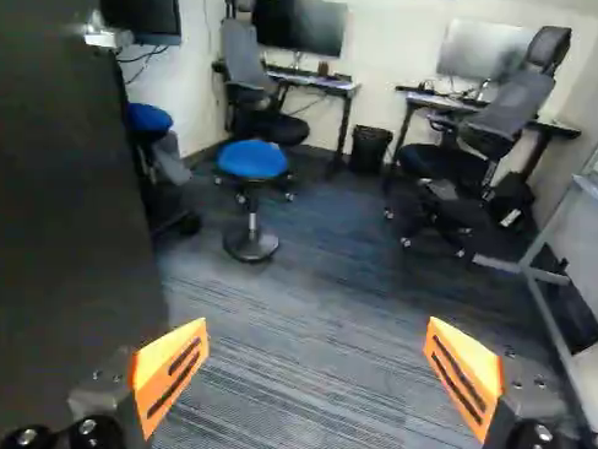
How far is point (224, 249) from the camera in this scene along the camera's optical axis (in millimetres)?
1625

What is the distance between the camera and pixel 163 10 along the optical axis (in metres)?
1.545

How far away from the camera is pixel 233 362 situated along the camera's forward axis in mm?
1085

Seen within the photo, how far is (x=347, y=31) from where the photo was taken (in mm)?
2709

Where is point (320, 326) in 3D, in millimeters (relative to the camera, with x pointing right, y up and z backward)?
(97, -467, -1276)

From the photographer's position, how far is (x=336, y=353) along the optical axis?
116.0cm

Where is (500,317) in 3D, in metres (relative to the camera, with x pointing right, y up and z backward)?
(1.049, -0.480, -1.423)

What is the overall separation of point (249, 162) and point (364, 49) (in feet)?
6.597

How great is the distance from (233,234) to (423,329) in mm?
1125

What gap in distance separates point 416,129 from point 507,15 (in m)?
0.998

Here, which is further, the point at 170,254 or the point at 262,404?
the point at 170,254

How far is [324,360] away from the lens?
1.130 m

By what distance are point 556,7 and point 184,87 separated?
282.8cm

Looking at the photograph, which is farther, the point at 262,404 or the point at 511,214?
the point at 511,214

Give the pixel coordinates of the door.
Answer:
[6,225]

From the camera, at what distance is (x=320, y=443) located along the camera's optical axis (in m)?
0.864

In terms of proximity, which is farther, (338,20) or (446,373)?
(338,20)

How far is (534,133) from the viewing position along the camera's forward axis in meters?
2.507
